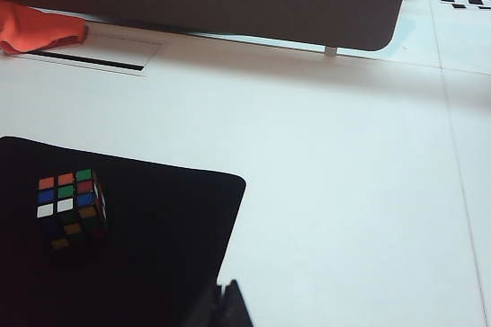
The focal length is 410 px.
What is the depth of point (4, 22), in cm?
76.3
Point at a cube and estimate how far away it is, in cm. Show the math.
Position in the image: (71, 209)
Endpoints: (63, 174), (78, 243)
Span in pixels = sqrt((78 - 63)^2 + (243 - 174)^2) = 71 px
Real span ≈ 7.8 cm
Distance = focal length * real span / span in pixels = 410 * 7.8 / 71 = 45.0 cm
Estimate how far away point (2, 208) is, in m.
0.49
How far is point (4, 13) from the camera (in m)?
0.78
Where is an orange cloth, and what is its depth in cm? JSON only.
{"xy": [11, 25], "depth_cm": 74.8}
